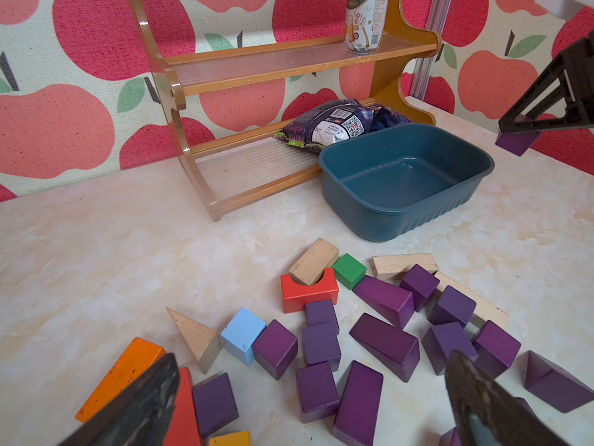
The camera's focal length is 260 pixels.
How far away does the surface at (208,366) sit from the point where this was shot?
Roughly 244 millimetres.
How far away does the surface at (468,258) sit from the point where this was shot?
Roughly 332 millimetres.
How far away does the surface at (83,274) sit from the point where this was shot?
Roughly 323 millimetres.
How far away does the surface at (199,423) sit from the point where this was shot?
Roughly 210 millimetres.
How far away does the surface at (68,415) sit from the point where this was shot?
Roughly 228 millimetres.
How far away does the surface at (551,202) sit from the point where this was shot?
Roughly 404 millimetres.
